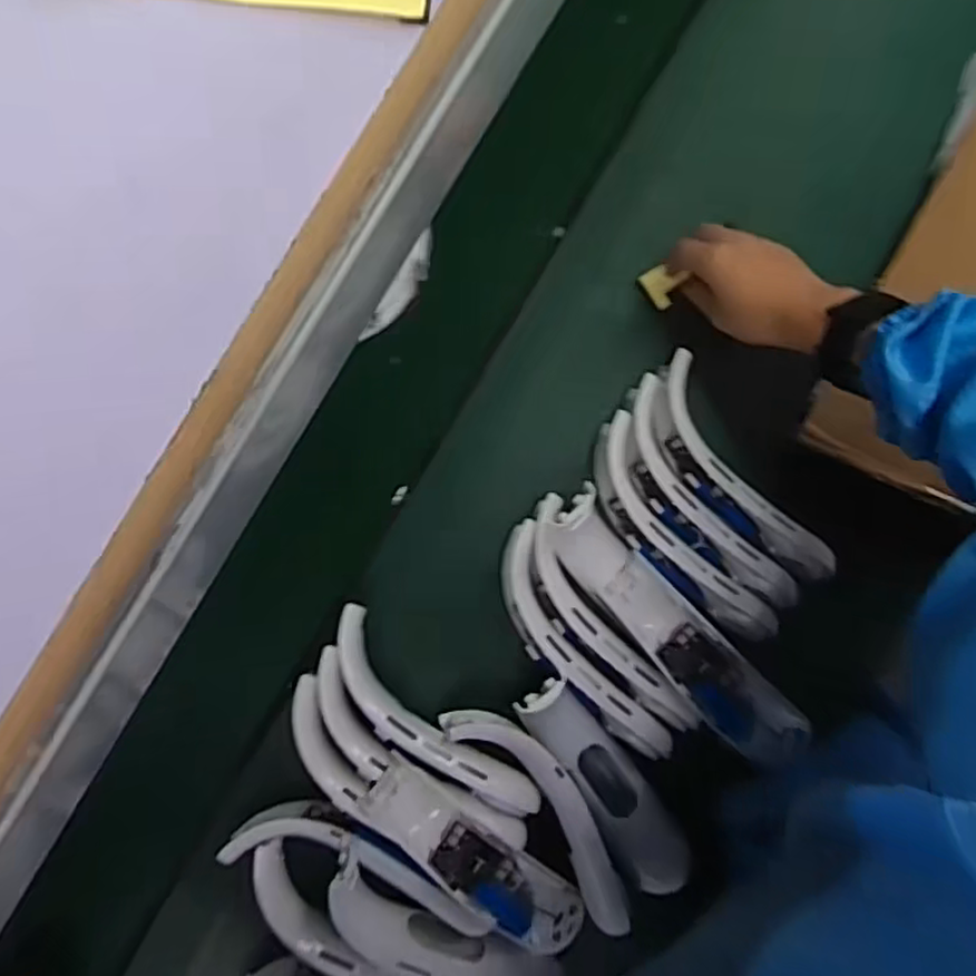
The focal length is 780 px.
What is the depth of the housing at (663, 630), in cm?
55.9
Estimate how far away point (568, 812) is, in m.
0.545
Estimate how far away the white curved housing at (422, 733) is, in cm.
55.9
